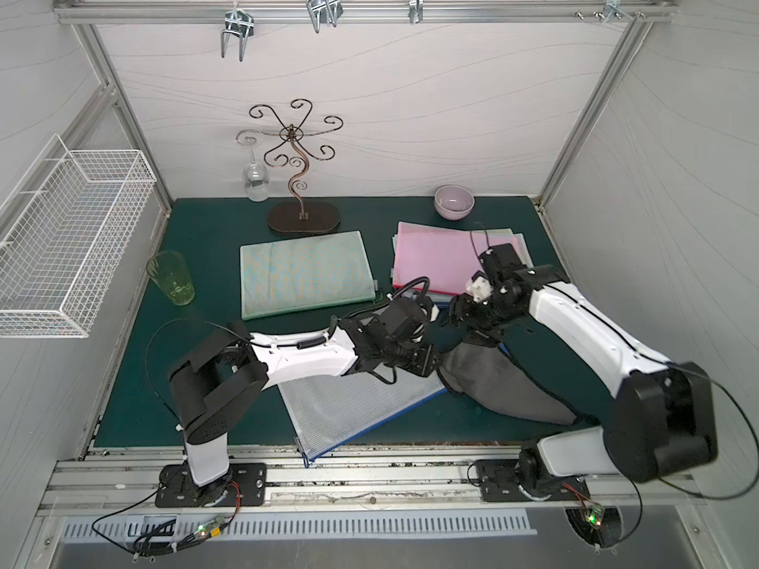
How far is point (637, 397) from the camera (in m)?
0.424
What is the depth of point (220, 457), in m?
0.602
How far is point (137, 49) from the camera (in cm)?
90.1
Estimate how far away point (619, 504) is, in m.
0.733
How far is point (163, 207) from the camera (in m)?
1.244
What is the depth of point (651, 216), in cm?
85.0
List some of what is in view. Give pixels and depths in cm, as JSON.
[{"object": "green mesh document bag", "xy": [319, 273], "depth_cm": 103.5}, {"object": "green drinking glass", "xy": [168, 269], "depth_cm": 96.3}, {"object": "bronze scroll stand", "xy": [299, 216], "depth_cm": 117.7}, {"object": "hanging wine glass", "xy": [256, 176], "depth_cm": 98.0}, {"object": "purple bowl", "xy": [452, 202], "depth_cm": 119.7}]
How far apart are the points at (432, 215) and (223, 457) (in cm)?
85.3
